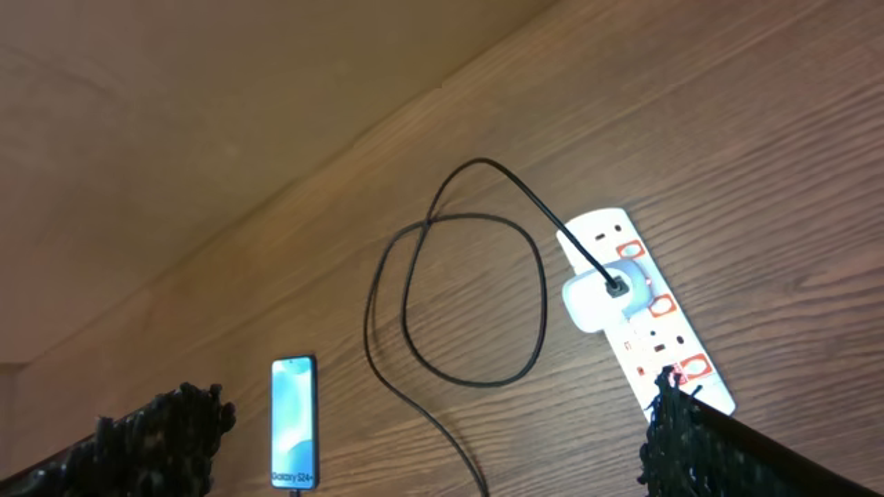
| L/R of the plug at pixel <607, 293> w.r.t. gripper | right |
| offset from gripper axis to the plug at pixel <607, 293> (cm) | 14 to the right / 12 down |
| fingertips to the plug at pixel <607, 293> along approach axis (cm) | 25 |
